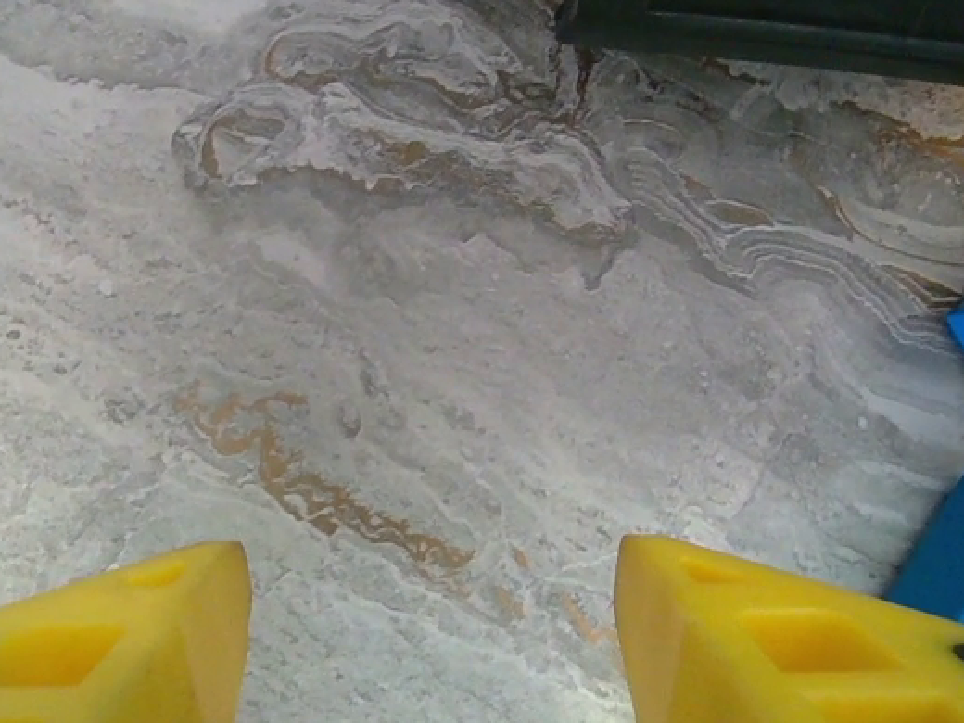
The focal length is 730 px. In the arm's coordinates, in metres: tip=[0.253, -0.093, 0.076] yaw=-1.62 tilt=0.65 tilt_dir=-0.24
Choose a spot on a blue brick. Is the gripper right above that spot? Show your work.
Blue brick: pixel (951, 577)
Spot straight below the gripper: (387, 526)
Offset right in the image ≈ 0.118 m
Offset up in the image ≈ -0.010 m
Image right, in the arm's axes = (cos(yaw), sin(yaw)) = (cos(-1.62), sin(-1.62)) = (-0.049, -0.999)
Image up, in the arm's axes = (-sin(yaw), cos(yaw)) = (0.999, -0.049)
Move = offset right × image right + offset up × image up = 0.118 × (-0.049, -0.999) + (-0.010) × (0.999, -0.049) = (-0.016, -0.117) m
Target = tip + move = (0.253, -0.093) + (-0.016, -0.117) = (0.237, -0.210) m
Distance to move = √((-0.016)² + (-0.117)²) = 0.118 m
Lined up (within 0.02 m)? 0.118 ≥ 0.02, so no
